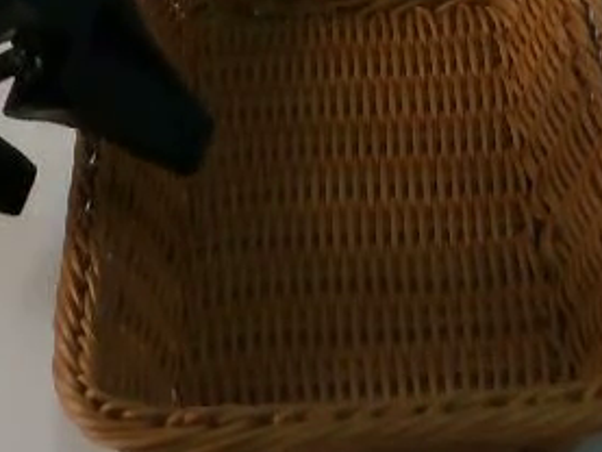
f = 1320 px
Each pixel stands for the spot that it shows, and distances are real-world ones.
1. What's the spatial distance between pixel 268,250 and pixel 61,222?
about 8.8 cm
2. In this picture, how far from the camera is pixel 355,131?
about 55.9 cm
3. Range to pixel 224,111?
about 57.2 cm
